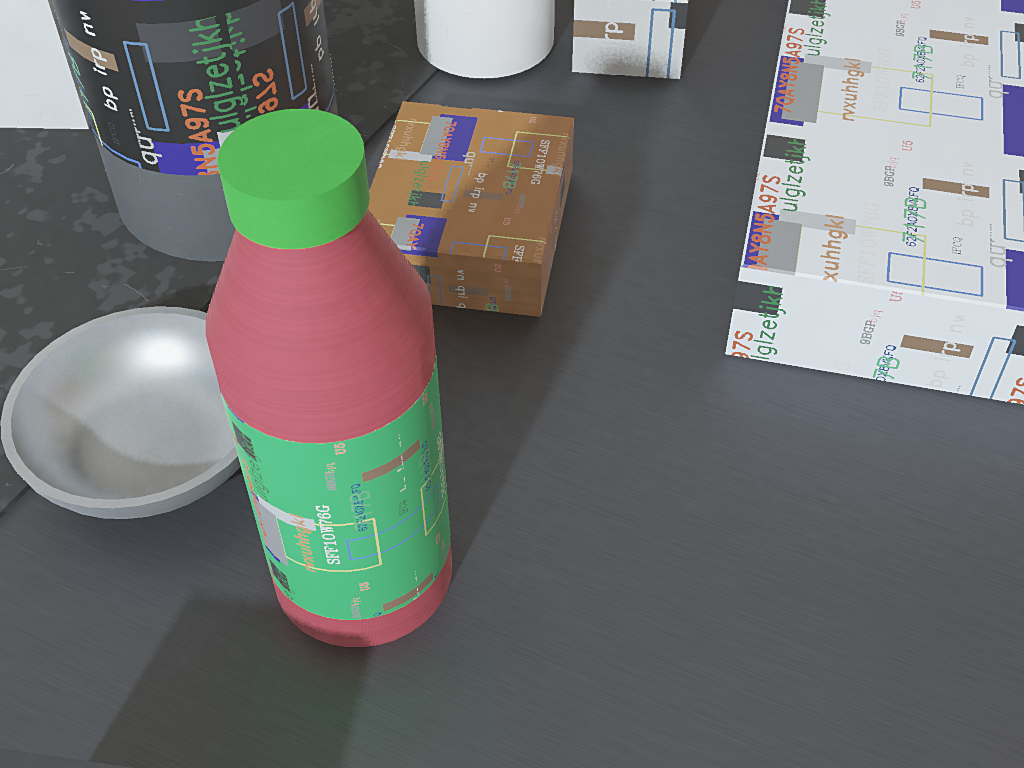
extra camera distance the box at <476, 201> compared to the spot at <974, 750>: 4 in
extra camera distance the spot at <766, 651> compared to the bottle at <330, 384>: 3 in
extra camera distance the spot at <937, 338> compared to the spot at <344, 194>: 6 in
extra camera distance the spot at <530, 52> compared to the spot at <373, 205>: 4 in
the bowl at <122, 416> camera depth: 16 in
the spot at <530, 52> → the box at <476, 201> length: 5 in
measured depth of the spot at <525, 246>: 17 in
